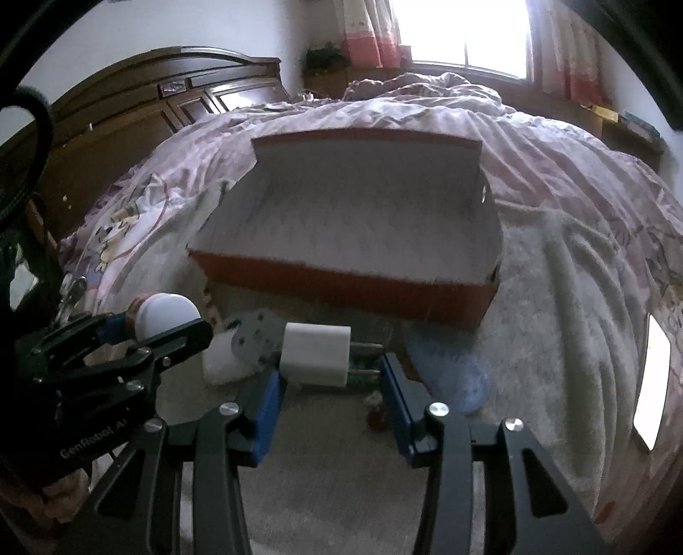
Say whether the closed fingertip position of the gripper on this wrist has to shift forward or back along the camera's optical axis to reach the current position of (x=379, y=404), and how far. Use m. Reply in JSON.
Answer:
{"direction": "forward", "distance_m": 0.036}

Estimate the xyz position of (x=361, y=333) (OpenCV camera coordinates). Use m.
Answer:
(0.024, 0.032, 0.201)

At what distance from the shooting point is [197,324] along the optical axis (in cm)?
13.1

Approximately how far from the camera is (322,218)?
293 mm

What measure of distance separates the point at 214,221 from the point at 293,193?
12.2 cm

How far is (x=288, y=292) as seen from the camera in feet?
0.743

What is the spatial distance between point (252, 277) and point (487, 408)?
0.716 feet

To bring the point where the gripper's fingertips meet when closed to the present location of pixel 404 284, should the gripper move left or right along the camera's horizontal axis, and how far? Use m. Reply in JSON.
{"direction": "right", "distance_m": 0.047}

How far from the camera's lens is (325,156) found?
0.279m

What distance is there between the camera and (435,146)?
222 millimetres

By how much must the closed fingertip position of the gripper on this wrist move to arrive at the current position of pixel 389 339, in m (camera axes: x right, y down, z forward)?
(0.044, 0.000, 0.065)

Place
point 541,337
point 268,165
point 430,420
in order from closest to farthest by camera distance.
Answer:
point 430,420 → point 541,337 → point 268,165

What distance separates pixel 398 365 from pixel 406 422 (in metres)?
0.033

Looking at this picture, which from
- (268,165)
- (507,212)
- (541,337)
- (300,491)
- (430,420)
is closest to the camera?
(430,420)

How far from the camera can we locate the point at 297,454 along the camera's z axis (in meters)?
0.154

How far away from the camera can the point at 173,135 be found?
1.969 feet

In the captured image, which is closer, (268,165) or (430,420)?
(430,420)

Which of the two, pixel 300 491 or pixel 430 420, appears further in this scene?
pixel 300 491

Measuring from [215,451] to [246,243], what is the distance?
266 mm

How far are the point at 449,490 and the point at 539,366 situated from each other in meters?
0.176

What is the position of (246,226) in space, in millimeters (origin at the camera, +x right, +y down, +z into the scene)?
(-108, -85, 315)

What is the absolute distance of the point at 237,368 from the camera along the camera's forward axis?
18.4cm

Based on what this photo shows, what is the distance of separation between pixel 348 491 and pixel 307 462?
35mm

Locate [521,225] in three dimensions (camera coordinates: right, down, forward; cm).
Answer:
(22.4, -7.9, 23.9)

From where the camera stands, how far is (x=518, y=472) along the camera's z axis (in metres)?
0.043

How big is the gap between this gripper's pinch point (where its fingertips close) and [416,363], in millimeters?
74

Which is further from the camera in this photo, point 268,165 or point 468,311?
point 268,165
